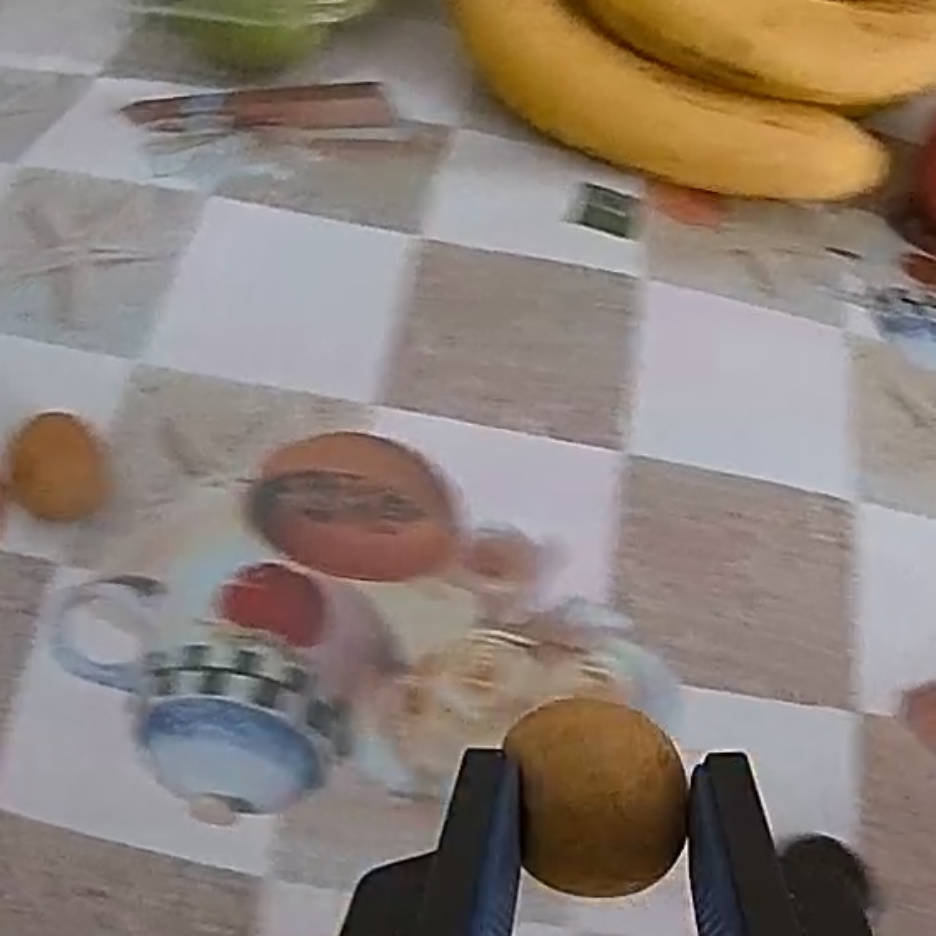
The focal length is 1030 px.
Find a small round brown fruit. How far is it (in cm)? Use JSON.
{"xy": [596, 828], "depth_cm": 11.7}
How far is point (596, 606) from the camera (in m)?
0.25
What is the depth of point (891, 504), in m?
0.28
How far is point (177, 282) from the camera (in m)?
0.27
